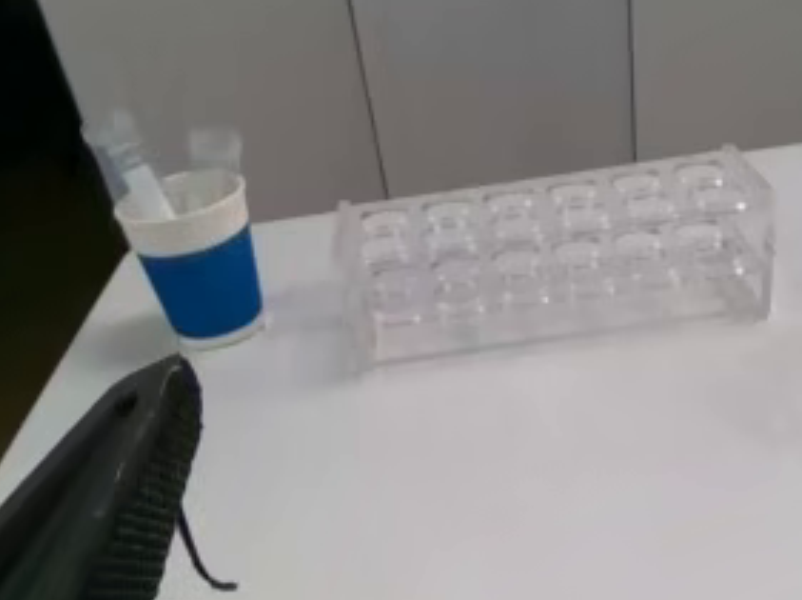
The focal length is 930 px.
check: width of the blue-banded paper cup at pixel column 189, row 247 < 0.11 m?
Yes.
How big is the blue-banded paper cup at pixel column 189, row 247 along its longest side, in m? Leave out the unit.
0.103
